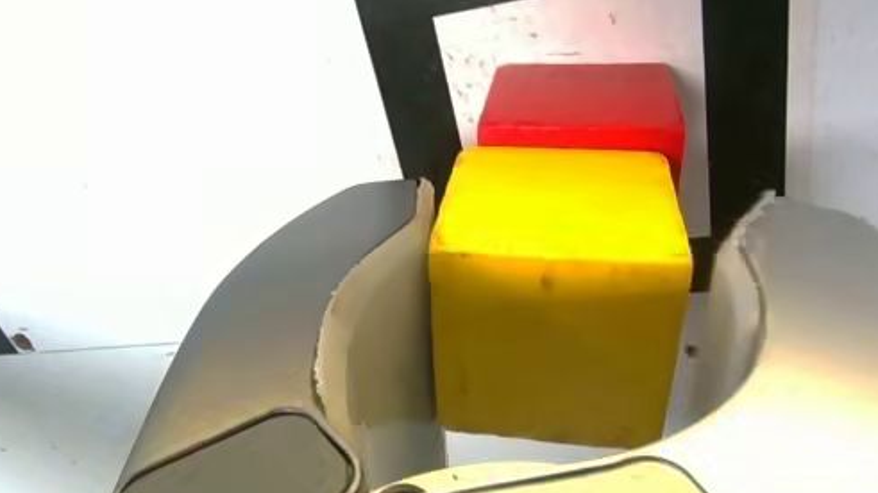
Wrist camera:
Question: Could you tell me the width of the yellow cube located at x=560, y=267? Roughly is fine.
Answer: ~4cm

